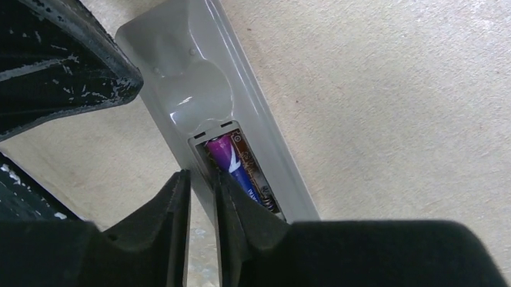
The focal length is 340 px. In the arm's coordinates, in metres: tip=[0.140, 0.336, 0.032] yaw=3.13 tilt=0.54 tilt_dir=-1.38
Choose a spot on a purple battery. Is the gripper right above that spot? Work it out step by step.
Purple battery: at (220, 145)
Spot straight below the gripper: (202, 171)
Offset right in the image ≈ 0.008 m
Offset up in the image ≈ 0.013 m
Image right, in the arm's axes = (cos(yaw), sin(yaw)) = (cos(3.13), sin(3.13)) = (-1.000, 0.012)
Image up, in the arm's axes = (-sin(yaw), cos(yaw)) = (-0.012, -1.000)
Move = offset right * image right + offset up * image up = 0.008 * (-1.000, 0.012) + 0.013 * (-0.012, -1.000) = (-0.008, -0.013) m
Target = tip + move = (0.140, 0.336) + (-0.008, -0.013) = (0.132, 0.323) m
Distance to move = sqrt((-0.008)^2 + (-0.013)^2) = 0.015 m
Lined up (within 0.02 m)? 0.015 < 0.02, so yes
